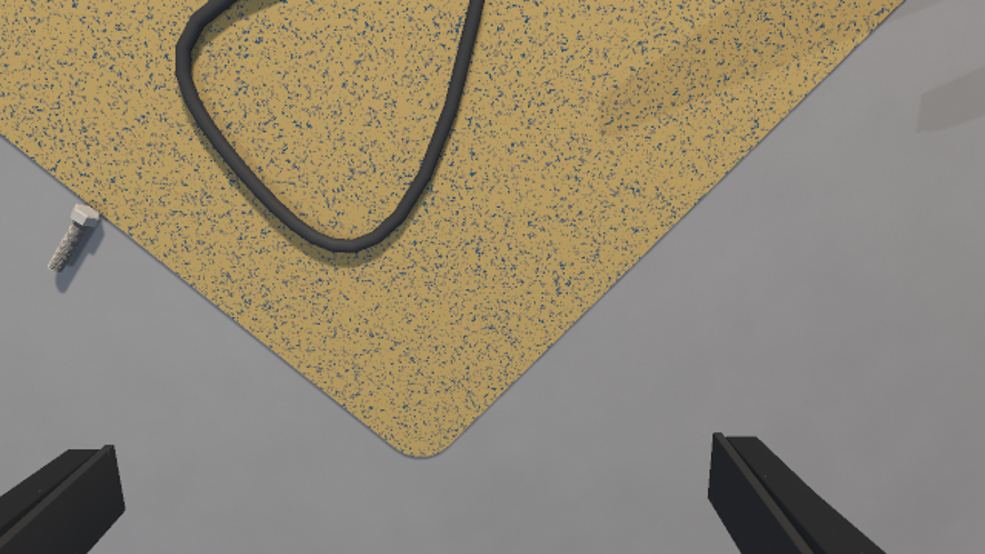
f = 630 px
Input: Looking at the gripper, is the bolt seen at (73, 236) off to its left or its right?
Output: left
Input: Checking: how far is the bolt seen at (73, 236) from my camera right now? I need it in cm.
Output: 21.9
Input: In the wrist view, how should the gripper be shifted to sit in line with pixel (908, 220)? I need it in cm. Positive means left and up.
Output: -16.6, 1.5
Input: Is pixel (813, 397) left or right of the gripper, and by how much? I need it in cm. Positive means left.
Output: -14.0
